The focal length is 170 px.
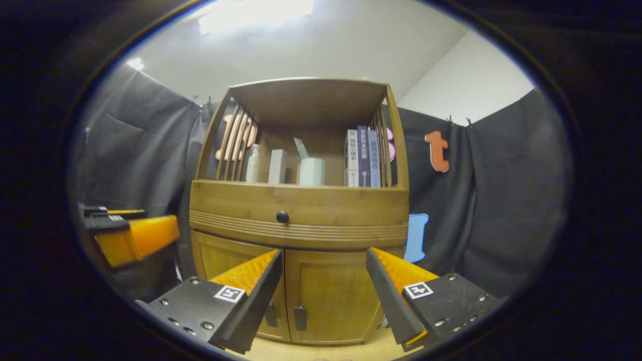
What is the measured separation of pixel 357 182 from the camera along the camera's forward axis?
0.497 meters

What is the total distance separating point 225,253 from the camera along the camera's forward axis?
308 millimetres

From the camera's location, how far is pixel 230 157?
1.693ft

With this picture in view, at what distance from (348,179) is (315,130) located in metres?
0.324

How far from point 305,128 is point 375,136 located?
0.314 m

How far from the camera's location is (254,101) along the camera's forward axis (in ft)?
1.772

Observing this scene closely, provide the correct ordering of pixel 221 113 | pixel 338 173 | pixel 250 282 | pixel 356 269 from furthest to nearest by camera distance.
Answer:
pixel 338 173 → pixel 221 113 → pixel 356 269 → pixel 250 282

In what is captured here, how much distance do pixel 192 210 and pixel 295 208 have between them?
284 mm

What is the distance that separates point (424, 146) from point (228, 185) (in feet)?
3.184

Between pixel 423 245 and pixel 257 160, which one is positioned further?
pixel 423 245

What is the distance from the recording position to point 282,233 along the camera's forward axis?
0.307 m

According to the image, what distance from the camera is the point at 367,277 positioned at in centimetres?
30.0

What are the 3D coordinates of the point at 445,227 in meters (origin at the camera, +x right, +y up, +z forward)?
(0.728, -0.310, 0.720)

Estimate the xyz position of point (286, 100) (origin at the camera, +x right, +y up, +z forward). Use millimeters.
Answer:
(-131, 348, 547)

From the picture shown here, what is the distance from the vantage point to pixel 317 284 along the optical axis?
30.1cm

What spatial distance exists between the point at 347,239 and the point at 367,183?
0.245 metres

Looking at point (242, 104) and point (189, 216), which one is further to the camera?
point (242, 104)

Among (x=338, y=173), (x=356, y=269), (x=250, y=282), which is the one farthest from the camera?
(x=338, y=173)

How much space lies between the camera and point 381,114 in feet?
1.701

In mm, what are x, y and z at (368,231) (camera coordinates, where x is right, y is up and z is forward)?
(93, -114, 301)

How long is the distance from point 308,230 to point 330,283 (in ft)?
0.512

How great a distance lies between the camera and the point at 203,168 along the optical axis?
0.379 metres

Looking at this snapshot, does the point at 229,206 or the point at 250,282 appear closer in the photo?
the point at 250,282
